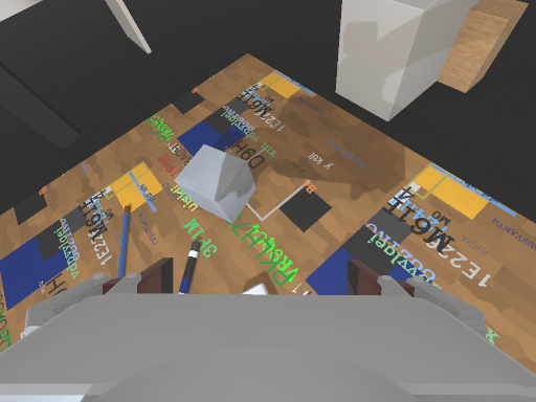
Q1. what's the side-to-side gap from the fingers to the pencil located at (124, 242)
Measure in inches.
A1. 7.0 inches to the left.

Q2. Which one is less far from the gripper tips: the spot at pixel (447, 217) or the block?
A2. The block.

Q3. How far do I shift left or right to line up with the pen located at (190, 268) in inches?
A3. 3.2 inches to the left.

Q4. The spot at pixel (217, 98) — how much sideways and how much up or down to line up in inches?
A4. 3.1 inches to the left; 7.9 inches up.

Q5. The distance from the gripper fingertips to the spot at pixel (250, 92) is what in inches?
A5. 14.4 inches.

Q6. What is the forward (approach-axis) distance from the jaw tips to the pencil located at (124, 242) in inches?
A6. 6.8 inches.

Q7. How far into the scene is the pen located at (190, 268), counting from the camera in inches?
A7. 11.4 inches.

